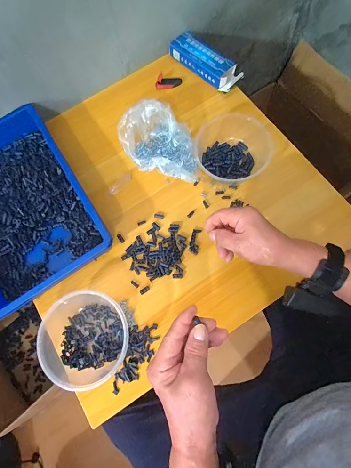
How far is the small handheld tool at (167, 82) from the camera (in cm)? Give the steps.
Edges: (156, 79), (181, 84)
Actual size across the line of sight: about 5.7 cm
Size in pixels = sqrt((181 - 156)^2 + (84 - 79)^2) = 25 px
Focal length: about 260 px
Distance from the camera = focal length * actual size / size in pixels = 260 * 5.7 / 25 = 59.3 cm
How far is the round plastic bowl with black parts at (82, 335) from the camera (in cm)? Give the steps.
Edges: (82, 290), (82, 392)
Actual size across the line of sight: about 16.7 cm
Size in pixels = 392 - 290 = 102 px
Distance from the camera = focal length * actual size / size in pixels = 260 * 16.7 / 102 = 42.6 cm
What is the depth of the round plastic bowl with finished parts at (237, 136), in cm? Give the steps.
Edges: (195, 149), (274, 149)
Actual size across the line of sight: about 15.5 cm
Size in pixels = 274 - 195 = 79 px
Distance from the camera = focal length * actual size / size in pixels = 260 * 15.5 / 79 = 51.0 cm
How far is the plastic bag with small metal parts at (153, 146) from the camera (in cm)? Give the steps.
Edges: (132, 106), (194, 183)
Actual size across the line of sight: about 19.5 cm
Size in pixels = sqrt((194 - 132)^2 + (183 - 106)^2) = 99 px
Distance from the camera = focal length * actual size / size in pixels = 260 * 19.5 / 99 = 51.2 cm
